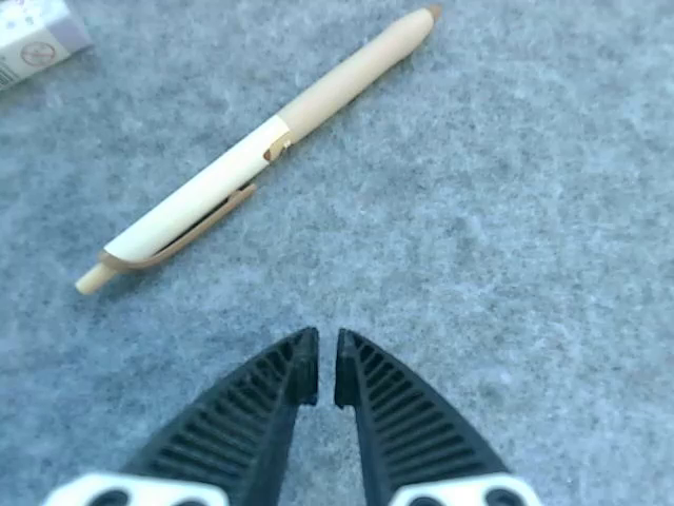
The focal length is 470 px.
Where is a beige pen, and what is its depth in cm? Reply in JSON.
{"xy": [252, 159], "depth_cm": 14.4}
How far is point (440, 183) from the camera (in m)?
0.151
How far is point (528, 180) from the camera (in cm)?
15.1
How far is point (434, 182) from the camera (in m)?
0.151
